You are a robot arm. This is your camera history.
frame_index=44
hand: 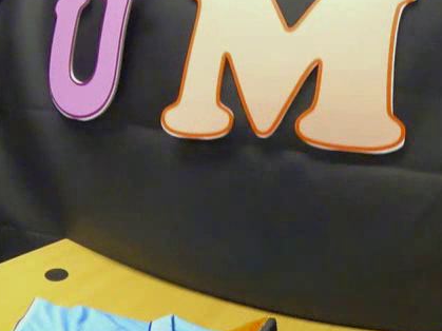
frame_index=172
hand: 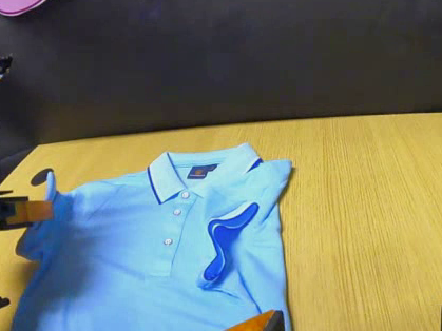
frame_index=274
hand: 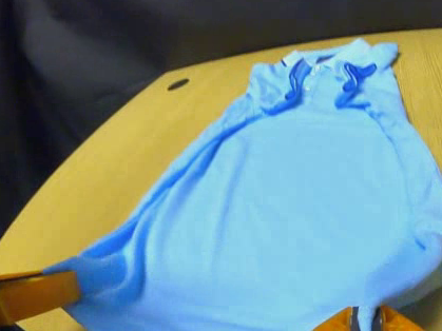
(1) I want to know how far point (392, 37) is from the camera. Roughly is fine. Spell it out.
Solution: Fifty-nine centimetres
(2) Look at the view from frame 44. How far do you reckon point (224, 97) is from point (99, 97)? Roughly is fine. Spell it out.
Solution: Twenty-five centimetres
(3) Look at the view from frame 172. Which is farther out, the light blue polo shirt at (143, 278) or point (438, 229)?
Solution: The light blue polo shirt at (143, 278)
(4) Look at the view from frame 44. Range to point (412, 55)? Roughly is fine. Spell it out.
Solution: Thirty-eight centimetres
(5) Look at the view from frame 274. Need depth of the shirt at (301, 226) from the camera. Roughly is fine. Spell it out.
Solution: Twenty-seven centimetres
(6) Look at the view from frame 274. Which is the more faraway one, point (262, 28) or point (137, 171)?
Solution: Point (262, 28)
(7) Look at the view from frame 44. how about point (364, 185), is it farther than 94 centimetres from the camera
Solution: No
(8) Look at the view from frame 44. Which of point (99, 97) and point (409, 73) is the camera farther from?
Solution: Point (99, 97)
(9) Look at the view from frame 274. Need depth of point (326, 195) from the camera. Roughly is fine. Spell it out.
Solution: Twenty-nine centimetres
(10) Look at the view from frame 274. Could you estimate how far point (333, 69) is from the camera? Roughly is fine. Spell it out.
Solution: Fifty-one centimetres
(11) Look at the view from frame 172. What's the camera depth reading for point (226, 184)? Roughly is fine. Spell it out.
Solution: Forty-six centimetres
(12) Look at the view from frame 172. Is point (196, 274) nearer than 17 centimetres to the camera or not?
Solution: No
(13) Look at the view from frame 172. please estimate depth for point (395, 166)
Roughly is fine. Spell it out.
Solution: Forty-one centimetres
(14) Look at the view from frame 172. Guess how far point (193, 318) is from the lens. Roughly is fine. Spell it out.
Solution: Twenty-nine centimetres
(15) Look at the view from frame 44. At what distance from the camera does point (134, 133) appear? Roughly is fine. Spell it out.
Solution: Fifty-nine centimetres
